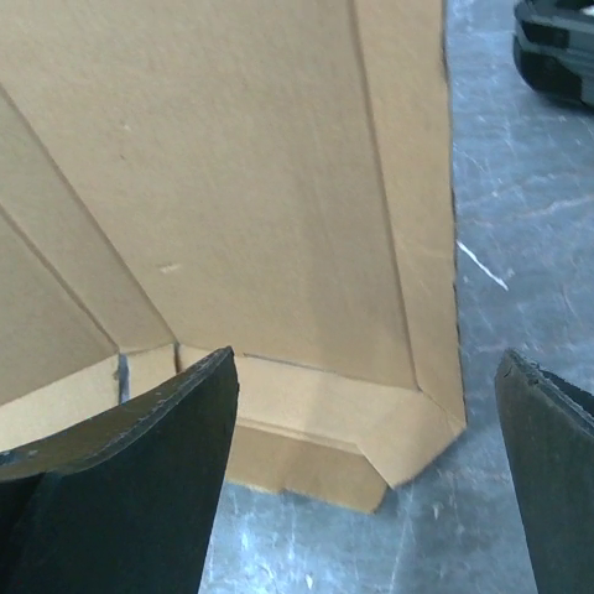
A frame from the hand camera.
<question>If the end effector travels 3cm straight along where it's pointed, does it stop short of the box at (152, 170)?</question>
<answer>yep</answer>
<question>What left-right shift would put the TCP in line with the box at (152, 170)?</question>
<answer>7.4cm left</answer>
